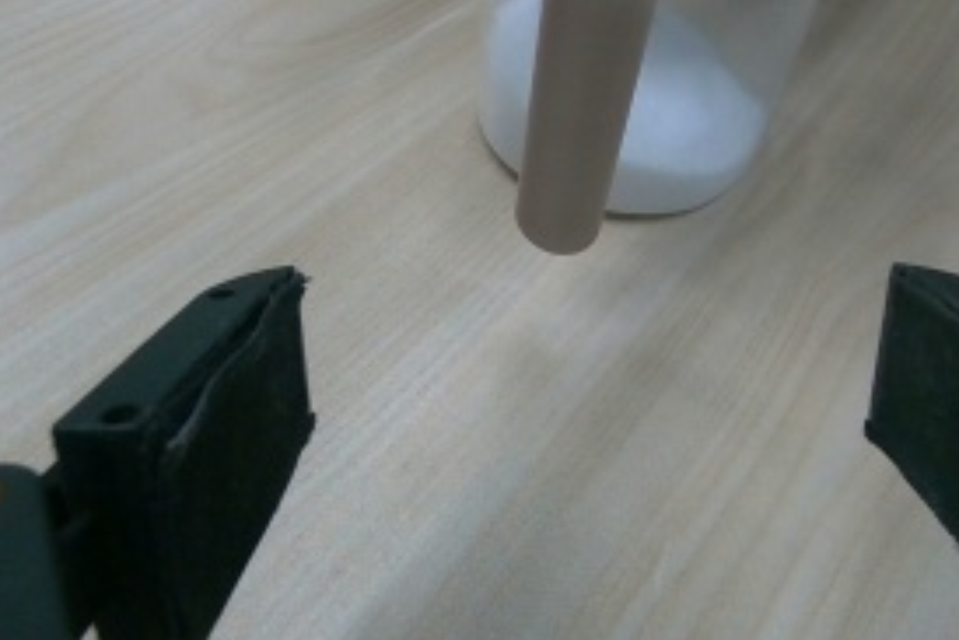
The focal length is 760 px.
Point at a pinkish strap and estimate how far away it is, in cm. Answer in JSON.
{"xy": [586, 78], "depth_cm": 12.7}
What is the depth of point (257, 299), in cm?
8.5
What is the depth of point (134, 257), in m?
0.171
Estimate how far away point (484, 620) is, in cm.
12.8
